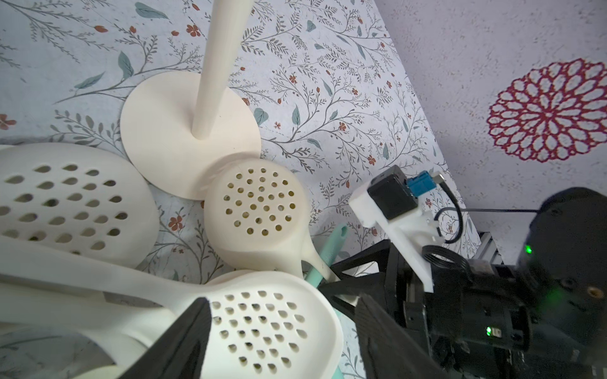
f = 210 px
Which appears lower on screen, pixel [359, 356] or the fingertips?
pixel [359, 356]
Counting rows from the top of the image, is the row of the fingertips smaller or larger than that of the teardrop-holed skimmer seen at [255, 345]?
smaller
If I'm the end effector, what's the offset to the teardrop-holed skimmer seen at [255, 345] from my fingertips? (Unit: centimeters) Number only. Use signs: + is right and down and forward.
-2.6, +9.1, +3.4
